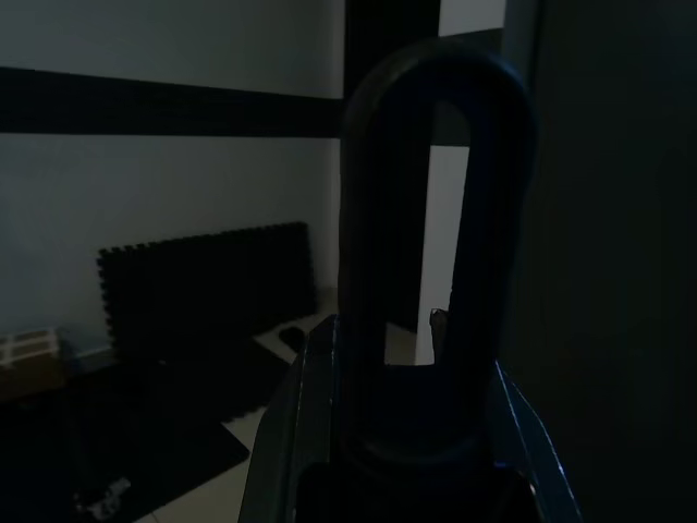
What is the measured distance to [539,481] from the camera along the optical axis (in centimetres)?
6.3

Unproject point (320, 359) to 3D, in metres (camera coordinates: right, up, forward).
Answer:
(-0.006, -0.018, 0.081)

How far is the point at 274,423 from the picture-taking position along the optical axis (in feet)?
0.23

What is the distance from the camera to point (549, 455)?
0.07 meters

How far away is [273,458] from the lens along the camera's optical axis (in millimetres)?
66

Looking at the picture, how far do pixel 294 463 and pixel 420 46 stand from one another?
2.44 inches

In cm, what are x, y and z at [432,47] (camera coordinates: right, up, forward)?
(1.1, 2.9, 5.9)

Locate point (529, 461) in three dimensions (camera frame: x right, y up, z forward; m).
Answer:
(0.026, -0.030, 0.065)

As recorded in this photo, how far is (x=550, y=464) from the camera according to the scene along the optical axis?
0.215ft

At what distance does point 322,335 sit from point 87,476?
3.453ft

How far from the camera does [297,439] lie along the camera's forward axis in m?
0.07

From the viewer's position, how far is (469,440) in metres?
0.07

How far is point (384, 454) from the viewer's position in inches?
2.53

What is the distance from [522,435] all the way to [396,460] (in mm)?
21

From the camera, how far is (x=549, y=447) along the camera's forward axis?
0.225ft
